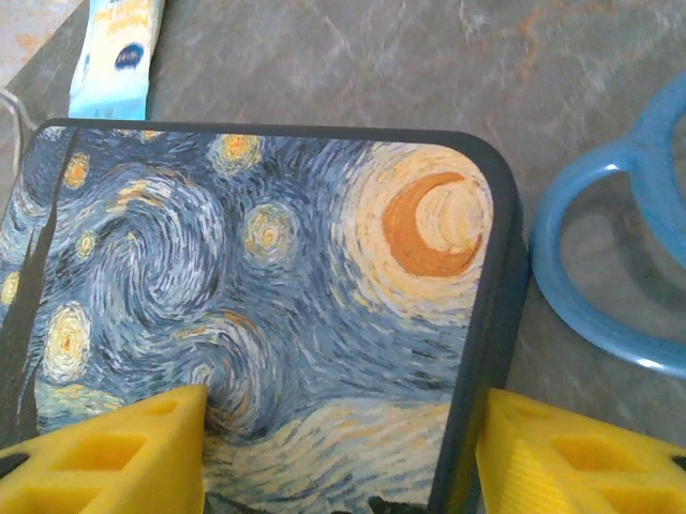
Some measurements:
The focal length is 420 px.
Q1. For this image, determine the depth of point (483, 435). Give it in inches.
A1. 3.4 inches

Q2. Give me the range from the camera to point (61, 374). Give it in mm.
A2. 116 millimetres

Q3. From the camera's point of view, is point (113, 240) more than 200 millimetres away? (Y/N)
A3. N

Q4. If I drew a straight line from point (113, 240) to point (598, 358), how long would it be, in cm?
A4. 14.5 centimetres

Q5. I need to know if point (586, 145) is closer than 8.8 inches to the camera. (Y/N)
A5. Y

